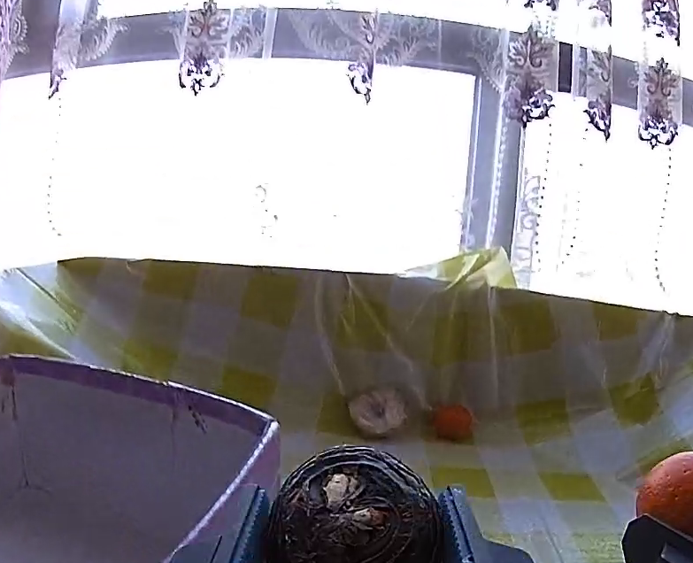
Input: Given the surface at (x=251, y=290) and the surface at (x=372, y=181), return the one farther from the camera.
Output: surface at (x=372, y=181)
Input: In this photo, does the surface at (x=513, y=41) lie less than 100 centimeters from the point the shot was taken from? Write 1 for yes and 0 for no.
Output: 1
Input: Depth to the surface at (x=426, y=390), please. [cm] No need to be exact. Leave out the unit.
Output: 60
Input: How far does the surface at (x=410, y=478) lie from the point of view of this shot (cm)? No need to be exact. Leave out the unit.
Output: 11
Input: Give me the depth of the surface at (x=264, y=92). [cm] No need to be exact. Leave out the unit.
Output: 65
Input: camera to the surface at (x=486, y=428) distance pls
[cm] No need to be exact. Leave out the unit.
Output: 59
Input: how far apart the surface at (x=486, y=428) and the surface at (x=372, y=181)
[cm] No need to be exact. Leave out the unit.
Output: 34
